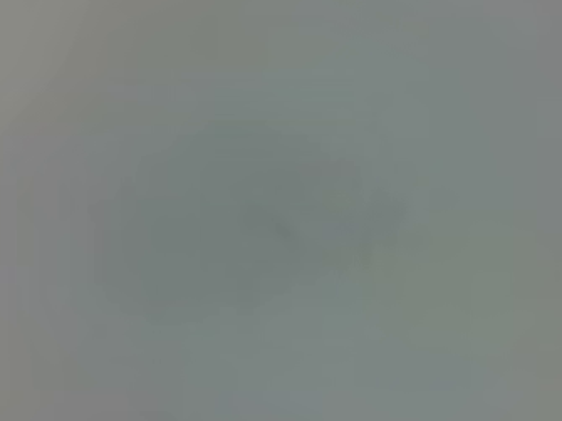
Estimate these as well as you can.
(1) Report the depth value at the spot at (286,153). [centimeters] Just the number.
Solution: 46.0
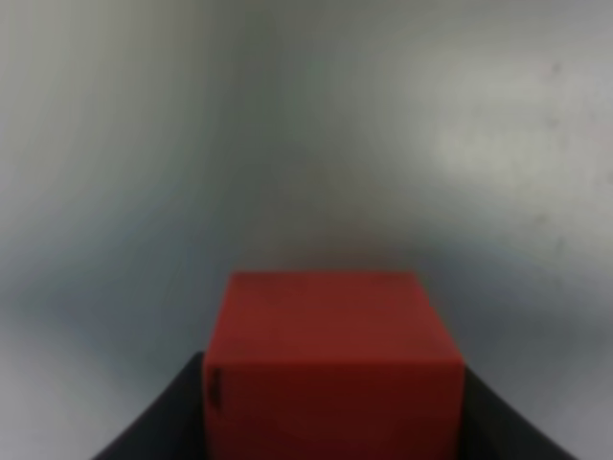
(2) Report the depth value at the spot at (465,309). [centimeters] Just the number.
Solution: 15.2
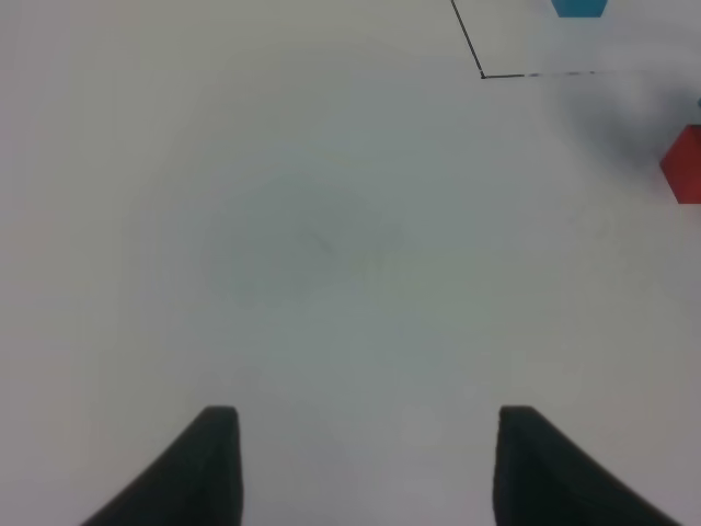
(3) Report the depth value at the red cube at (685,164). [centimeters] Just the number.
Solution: 47.7
